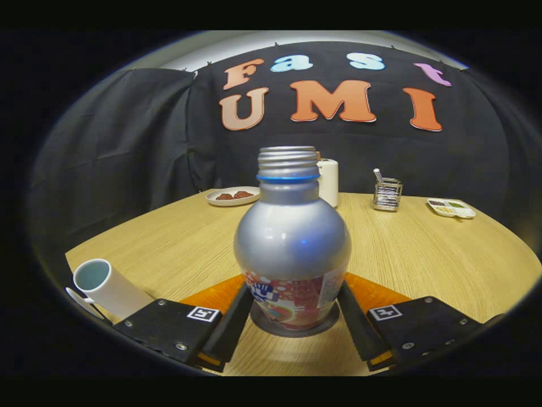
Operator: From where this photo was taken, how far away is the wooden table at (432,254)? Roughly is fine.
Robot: roughly 0.24 m
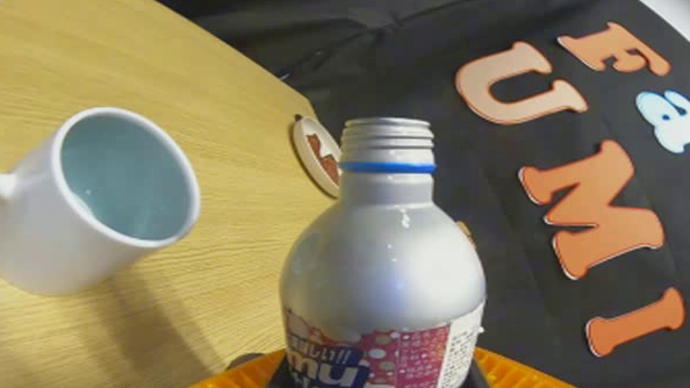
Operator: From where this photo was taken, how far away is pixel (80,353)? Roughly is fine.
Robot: roughly 0.15 m
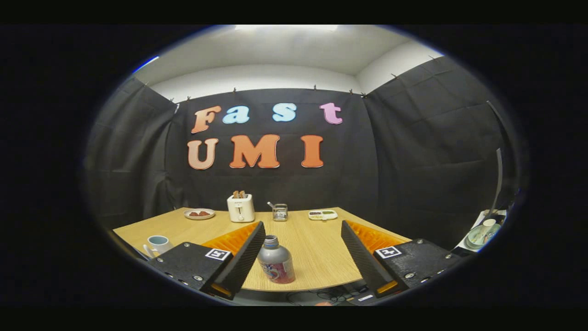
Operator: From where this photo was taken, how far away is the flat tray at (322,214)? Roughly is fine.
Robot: roughly 1.01 m
